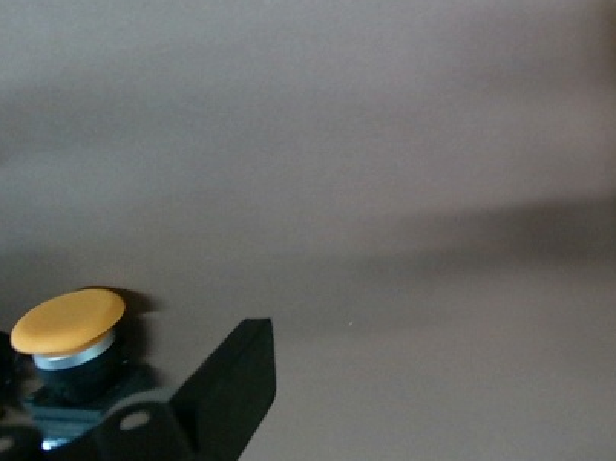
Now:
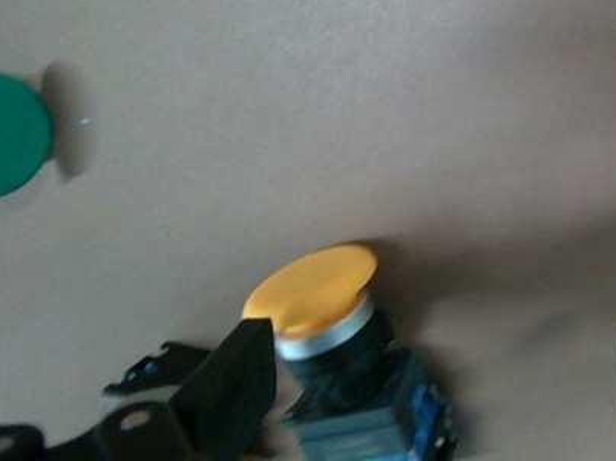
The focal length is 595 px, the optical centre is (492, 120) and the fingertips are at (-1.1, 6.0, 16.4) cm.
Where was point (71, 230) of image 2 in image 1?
out of view
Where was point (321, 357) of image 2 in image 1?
[64, 370]
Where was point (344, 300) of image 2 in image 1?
[93, 333]
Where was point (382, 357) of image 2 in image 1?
[111, 375]
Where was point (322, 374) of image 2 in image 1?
[59, 381]
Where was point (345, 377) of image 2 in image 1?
[76, 385]
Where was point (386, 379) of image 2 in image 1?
[109, 388]
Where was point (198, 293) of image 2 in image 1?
out of view
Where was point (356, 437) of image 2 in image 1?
[73, 423]
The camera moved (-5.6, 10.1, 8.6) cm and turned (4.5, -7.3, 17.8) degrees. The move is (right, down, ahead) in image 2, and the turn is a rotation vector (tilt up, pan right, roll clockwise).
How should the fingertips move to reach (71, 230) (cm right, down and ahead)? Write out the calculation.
Same point in image 1: out of view, so can't triangulate
Depth by eye ≈ 20.2 cm
Right of the camera ≈ -14.5 cm
Down from the camera ≈ 3.8 cm
From the fingertips = (right, down, depth) − fingertips = (-14.5, 3.8, 20.2) − (-1.1, 6.0, 16.4) = (-13.4, -2.2, 3.8) cm
Between the fingers? no
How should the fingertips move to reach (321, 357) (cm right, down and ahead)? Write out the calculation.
Same point in image 1: (64, 370)
Lens distortion: small
Without the rotation = (64, 370) rotated by (-4.5, 7.3, -17.8) degrees = (251, 512)
Shift in y = 512 − 357 = 155 px
Pixels from centre = 512 − 120 = 392 px
Depth = (focal length × move down − pixels from centre × move ahead) ÷ shift = (595 × 10.1 − 392 × 8.6) ÷ 155 = (6009.5 − 3371.2) ÷ 155 = 2638.3 ÷ 155 = 17.0 cm
Right of the camera = (x − centre x) × depth ÷ focal length = (321 − 492) × 17.0 ÷ 595 = -4.9 cm
Down from the camera = (y − centre y) × depth ÷ focal length = (357 − 120) × 17.0 ÷ 595 = 6.8 cm
From the fingertips = (right, down, depth) − fingertips = (-4.9, 6.8, 17.0) − (-1.1, 6.0, 16.4) = (-3.8, 0.8, 0.6) cm
Between the fingers? maybe
